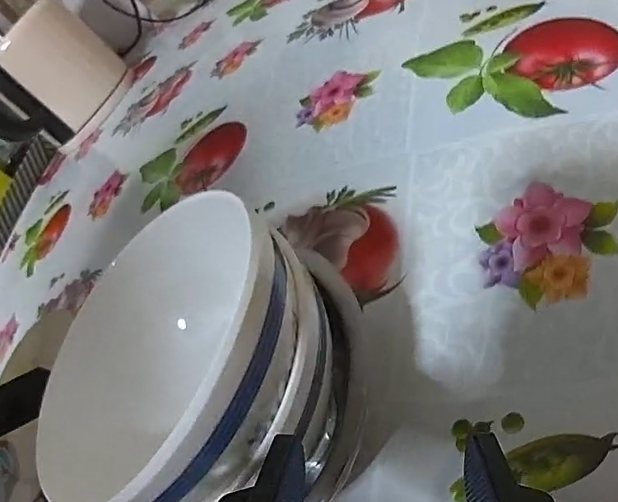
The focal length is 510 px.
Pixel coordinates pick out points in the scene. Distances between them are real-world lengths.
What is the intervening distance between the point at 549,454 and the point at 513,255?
3.08 inches

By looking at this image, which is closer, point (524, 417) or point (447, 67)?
point (524, 417)

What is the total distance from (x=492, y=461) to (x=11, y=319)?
50.5cm

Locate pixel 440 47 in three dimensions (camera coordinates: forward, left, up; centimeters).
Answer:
(28.4, -7.6, 12.6)

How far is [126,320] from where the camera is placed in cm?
18.4

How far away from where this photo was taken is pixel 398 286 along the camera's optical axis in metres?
0.208

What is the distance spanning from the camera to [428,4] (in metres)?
0.322

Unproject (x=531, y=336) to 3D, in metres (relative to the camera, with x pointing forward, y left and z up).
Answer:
(0.164, -0.078, -0.029)

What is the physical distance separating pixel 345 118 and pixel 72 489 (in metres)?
0.239

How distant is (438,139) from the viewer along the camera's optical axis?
9.50 inches

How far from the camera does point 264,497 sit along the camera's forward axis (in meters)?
0.089

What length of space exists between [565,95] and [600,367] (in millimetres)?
136

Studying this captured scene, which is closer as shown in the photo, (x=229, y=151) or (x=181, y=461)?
(x=181, y=461)

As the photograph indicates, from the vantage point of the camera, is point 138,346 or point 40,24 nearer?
point 138,346

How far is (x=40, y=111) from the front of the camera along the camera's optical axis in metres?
0.550

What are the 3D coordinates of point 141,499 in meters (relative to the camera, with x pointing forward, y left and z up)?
(0.106, 0.042, -0.057)

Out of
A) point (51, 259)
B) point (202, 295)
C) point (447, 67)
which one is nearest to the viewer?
point (202, 295)

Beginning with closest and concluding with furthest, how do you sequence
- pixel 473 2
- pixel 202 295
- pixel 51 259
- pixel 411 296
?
1. pixel 202 295
2. pixel 411 296
3. pixel 473 2
4. pixel 51 259

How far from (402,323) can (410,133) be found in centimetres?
10.8

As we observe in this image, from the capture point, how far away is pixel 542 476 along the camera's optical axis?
0.136 m

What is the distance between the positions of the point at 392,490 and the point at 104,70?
598 millimetres

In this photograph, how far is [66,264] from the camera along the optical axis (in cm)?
42.7

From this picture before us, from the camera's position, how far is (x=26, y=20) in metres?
0.493
